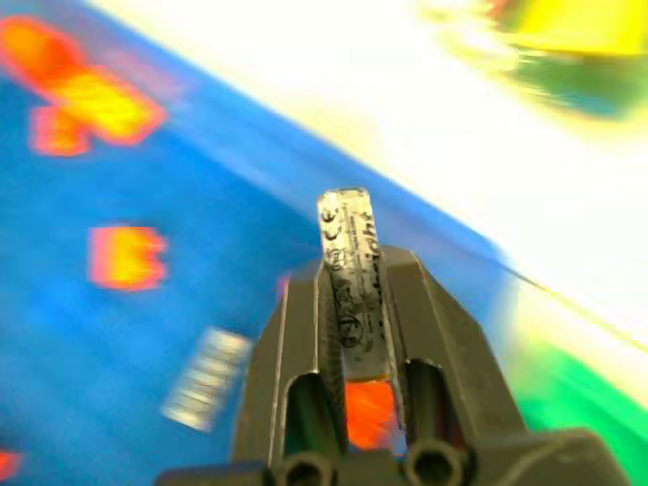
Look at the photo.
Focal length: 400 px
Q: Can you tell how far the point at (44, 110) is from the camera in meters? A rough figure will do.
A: Roughly 0.23 metres from the viewpoint.
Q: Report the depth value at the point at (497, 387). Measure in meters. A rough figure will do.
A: Looks like 0.06 metres.
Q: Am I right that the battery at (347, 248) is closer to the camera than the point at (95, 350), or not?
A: Yes.
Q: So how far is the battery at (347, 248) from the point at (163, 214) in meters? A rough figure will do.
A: Looks like 0.16 metres.
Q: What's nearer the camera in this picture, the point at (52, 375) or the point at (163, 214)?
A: The point at (52, 375), it seems.
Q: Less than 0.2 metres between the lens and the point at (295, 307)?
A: Yes.
